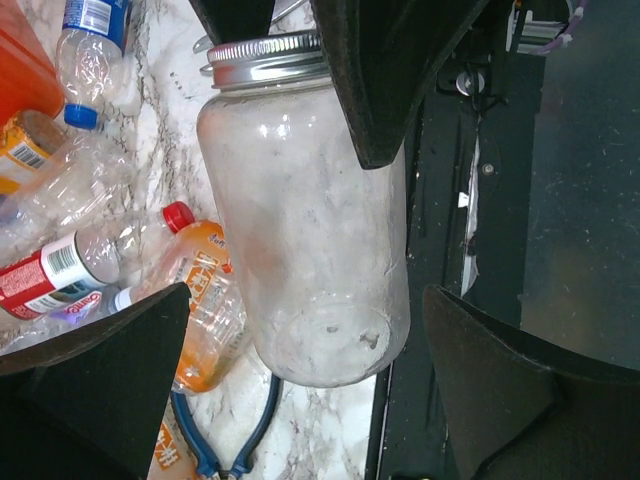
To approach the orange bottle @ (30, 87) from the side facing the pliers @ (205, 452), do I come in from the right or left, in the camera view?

right

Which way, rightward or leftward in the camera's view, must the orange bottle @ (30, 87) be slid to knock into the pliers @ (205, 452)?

rightward

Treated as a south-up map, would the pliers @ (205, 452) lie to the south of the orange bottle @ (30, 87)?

no

